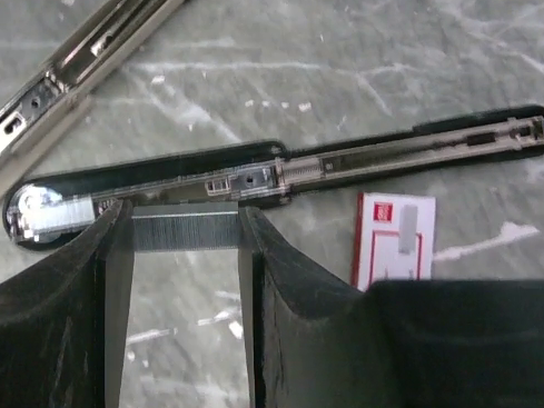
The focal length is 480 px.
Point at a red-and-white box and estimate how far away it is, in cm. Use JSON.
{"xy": [395, 226], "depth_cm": 25.6}
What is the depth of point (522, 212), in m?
0.27
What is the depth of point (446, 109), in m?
0.27
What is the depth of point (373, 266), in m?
0.26
